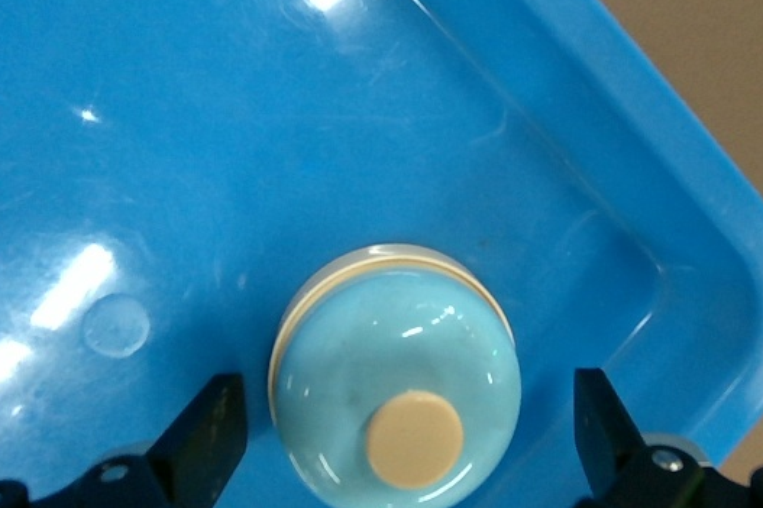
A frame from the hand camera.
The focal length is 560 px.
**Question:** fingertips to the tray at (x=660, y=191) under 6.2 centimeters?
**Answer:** No.

